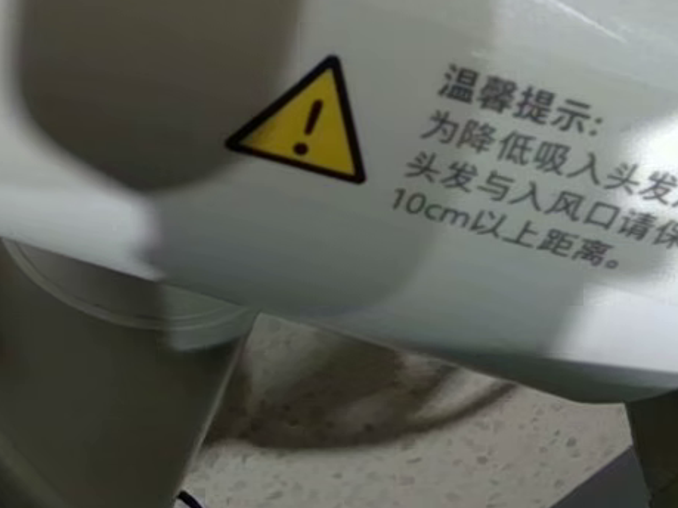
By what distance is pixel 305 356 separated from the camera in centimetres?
26.0

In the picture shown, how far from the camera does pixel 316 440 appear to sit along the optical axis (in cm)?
27.7

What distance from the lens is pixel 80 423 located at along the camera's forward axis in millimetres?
132

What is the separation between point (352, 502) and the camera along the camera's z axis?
293 millimetres

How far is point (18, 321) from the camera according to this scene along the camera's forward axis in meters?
0.122

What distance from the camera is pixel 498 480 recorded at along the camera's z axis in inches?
11.92

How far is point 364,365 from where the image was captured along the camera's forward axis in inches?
10.47
